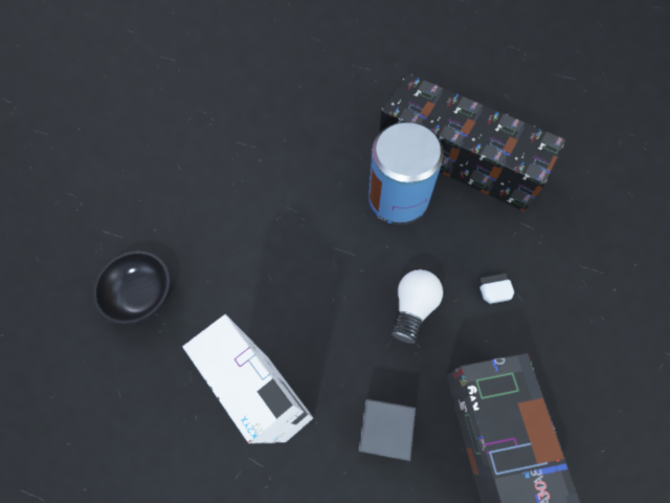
The plug at (x=496, y=288) sits 0.511 m from the camera.
From the lens, the bowl at (x=131, y=287) is about 0.533 m away.
The distance between the lens and the surface at (x=142, y=375) is 0.498 m.
The direct distance between the surface at (x=273, y=152) and the plug at (x=496, y=288) works out to 0.330 m.
The box at (x=247, y=384) lies at roughly 0.311 m from the camera.
For the surface at (x=418, y=306) versus the surface at (x=133, y=78), closer to the camera is the surface at (x=418, y=306).
By my estimate, the surface at (x=273, y=152) is 0.605 m from the camera.
The camera sees the surface at (x=303, y=127) at a depth of 0.619 m.
